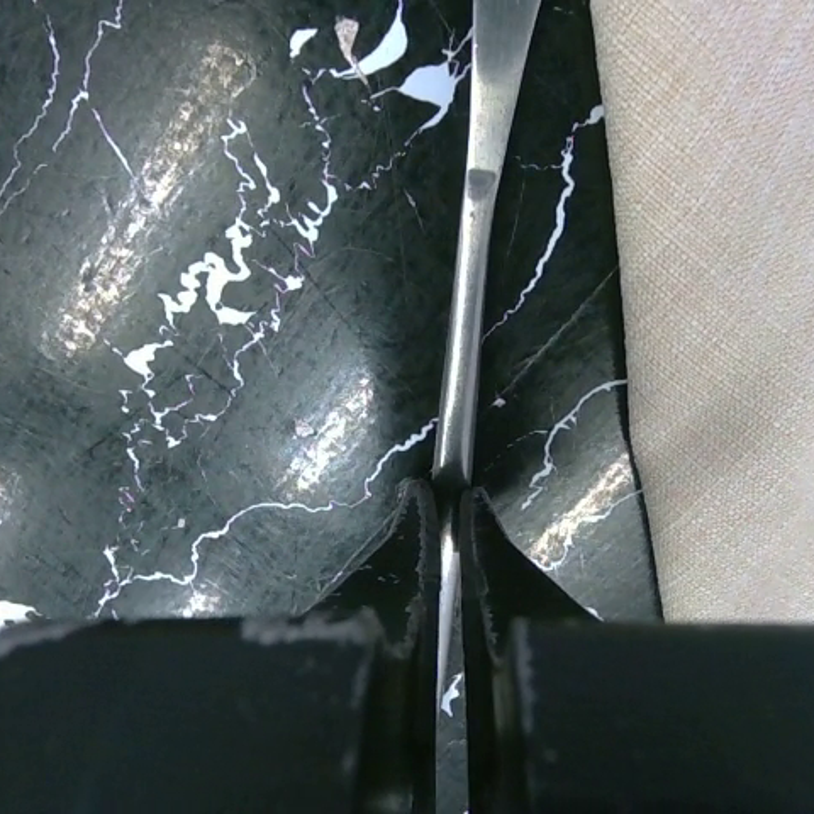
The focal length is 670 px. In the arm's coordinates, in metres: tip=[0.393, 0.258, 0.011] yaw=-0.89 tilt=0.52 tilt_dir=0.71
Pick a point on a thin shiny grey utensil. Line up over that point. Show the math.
Thin shiny grey utensil: pixel (496, 89)
Going straight down, the gripper lands at: (451, 496)
Error right in the picture ~ 0.008 m
Error up in the picture ~ 0.083 m
Picture right, in the arm's axes = (cos(yaw), sin(yaw)) = (cos(-0.89), sin(-0.89)) = (0.629, -0.777)
Picture up, in the arm's axes = (-sin(yaw), cos(yaw)) = (0.777, 0.629)
Move = error right * picture right + error up * picture up = 0.008 * (0.629, -0.777) + 0.083 * (0.777, 0.629) = (0.070, 0.046) m
Target = tip + move = (0.393, 0.258) + (0.070, 0.046) = (0.463, 0.304) m
Length of the move = sqrt(0.070**2 + 0.046**2) = 0.084 m
Lined up already (within 0.02 m)? 0.084 >= 0.02, so no
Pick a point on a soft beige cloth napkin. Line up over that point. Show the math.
Soft beige cloth napkin: pixel (804, 144)
Going straight down, the gripper lands at: (451, 496)
Error right in the picture ~ 0.063 m
Error up in the picture ~ 0.074 m
Picture right, in the arm's axes = (cos(yaw), sin(yaw)) = (cos(-0.89), sin(-0.89)) = (0.629, -0.777)
Picture up, in the arm's axes = (-sin(yaw), cos(yaw)) = (0.777, 0.629)
Move = error right * picture right + error up * picture up = 0.063 * (0.629, -0.777) + 0.074 * (0.777, 0.629) = (0.097, -0.002) m
Target = tip + move = (0.393, 0.258) + (0.097, -0.002) = (0.490, 0.256) m
Length of the move = sqrt(0.097**2 + (-0.002)**2) = 0.097 m
Lined up already (within 0.02 m)? 0.097 >= 0.02, so no
